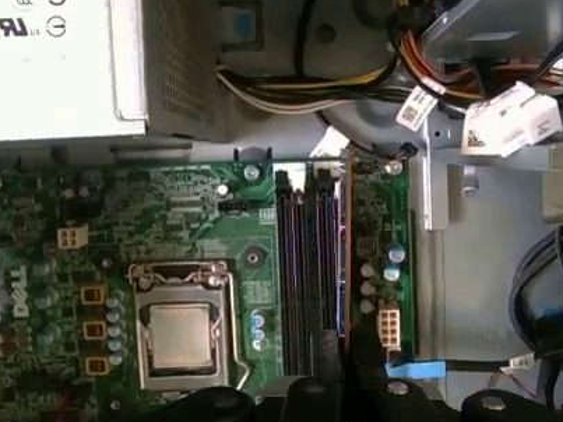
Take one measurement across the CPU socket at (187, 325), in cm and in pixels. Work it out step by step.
Actual span ≈ 4.9 cm
Edges: (137, 331), (233, 321)
Span in pixels = √((233 - 137)² + (331 - 321)²) = 97 px
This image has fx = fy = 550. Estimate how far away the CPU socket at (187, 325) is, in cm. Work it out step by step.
Distance = focal length · actual span / span in pixels = 550 · 4.9 / 97 = 27.8 cm
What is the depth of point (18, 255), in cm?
28.3
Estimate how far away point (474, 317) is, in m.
0.303
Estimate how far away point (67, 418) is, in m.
0.287
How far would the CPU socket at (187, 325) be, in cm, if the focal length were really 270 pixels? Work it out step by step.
Distance = focal length · actual span / span in pixels = 270 · 4.9 / 97 = 13.6 cm
